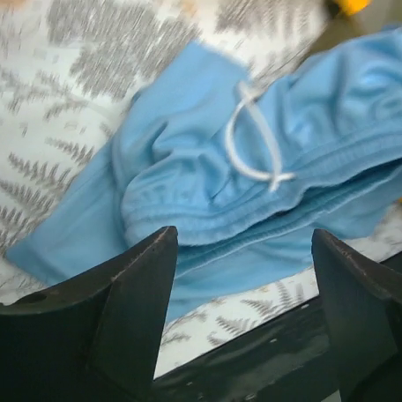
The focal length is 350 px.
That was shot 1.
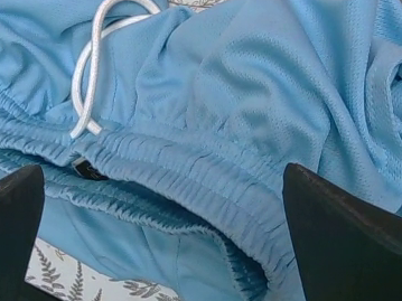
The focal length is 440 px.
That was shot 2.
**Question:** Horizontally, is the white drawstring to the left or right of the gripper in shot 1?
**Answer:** right

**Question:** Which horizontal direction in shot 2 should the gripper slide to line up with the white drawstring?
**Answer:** left

